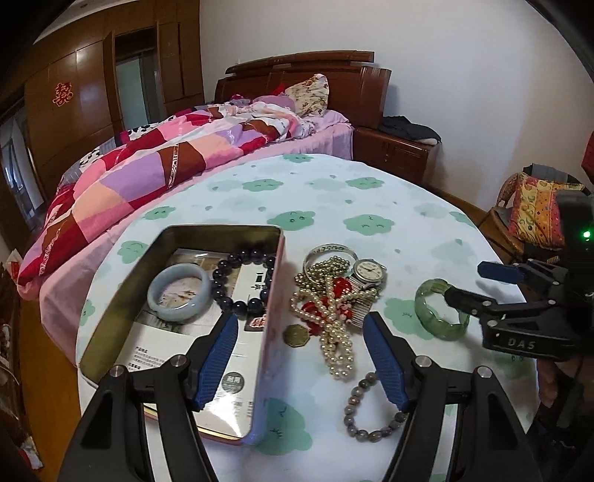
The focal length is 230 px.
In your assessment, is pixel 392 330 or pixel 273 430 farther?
pixel 392 330

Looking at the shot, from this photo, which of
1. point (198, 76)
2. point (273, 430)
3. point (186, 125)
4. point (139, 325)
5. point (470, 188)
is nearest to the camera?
point (273, 430)

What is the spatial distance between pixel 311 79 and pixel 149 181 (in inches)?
55.02

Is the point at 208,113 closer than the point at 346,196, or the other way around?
the point at 346,196

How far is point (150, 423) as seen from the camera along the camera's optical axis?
0.372ft

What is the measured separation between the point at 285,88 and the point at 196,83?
2.005 meters

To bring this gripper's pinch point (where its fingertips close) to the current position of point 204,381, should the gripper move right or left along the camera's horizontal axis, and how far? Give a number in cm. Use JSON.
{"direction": "left", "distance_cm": 3.5}

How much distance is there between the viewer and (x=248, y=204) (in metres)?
0.349

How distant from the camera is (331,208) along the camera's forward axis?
0.334m

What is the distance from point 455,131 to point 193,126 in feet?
5.541

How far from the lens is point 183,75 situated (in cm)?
213.3

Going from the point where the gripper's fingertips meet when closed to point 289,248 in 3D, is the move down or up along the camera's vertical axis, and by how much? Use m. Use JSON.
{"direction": "up", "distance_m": 0.043}

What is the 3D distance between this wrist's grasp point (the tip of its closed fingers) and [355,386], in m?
0.085

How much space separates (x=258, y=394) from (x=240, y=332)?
8.5 centimetres

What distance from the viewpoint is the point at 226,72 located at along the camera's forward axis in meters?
1.944

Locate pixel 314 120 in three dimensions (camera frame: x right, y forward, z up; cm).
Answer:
(9.7, 128.9, 87.0)

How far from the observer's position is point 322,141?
47.17 inches

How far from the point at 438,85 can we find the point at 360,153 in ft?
2.711

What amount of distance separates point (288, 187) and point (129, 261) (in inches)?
11.05

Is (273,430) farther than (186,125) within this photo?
No

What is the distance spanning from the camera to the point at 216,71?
2.181m

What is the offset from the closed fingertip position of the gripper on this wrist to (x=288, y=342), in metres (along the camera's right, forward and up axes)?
(-0.009, 0.057, -0.040)

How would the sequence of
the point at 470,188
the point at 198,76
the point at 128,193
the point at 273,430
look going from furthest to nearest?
the point at 198,76 > the point at 470,188 > the point at 128,193 > the point at 273,430

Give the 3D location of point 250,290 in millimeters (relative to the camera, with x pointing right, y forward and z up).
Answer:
(-50, 228, -35)

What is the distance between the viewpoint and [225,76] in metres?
2.169

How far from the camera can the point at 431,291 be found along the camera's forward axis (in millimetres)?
218

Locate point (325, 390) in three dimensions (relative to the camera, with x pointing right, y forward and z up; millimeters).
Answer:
(20, 154, -104)
